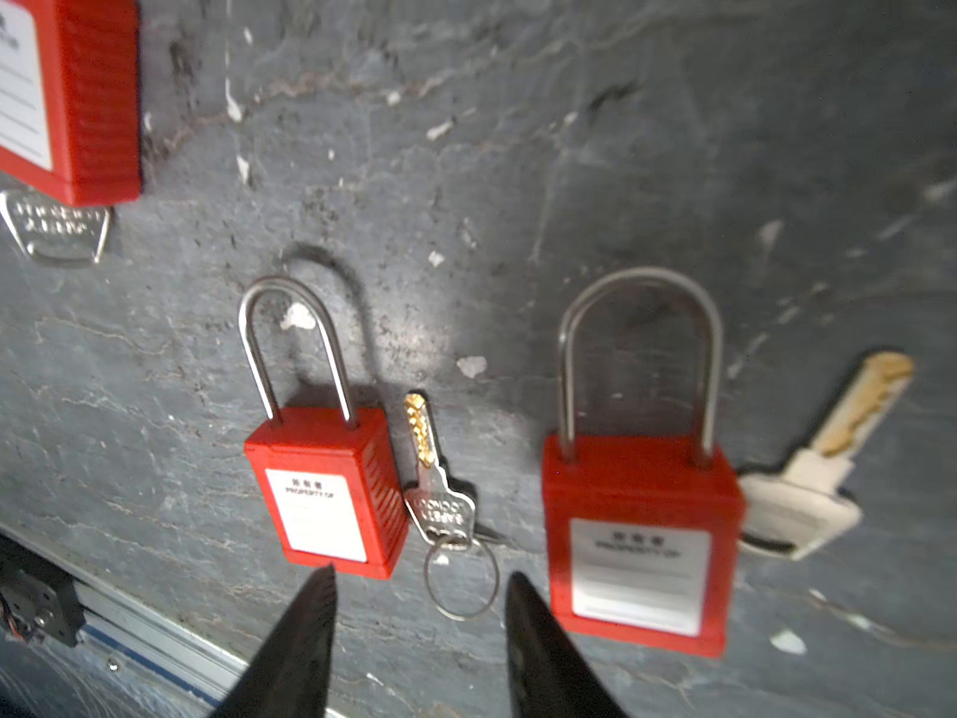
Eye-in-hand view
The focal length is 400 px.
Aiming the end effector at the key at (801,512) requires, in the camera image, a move up.
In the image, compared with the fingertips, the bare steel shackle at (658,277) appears higher.
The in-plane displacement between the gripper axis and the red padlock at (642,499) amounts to 2in to the right and 1in up.
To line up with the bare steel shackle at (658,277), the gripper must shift right.
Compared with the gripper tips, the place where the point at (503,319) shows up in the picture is higher.
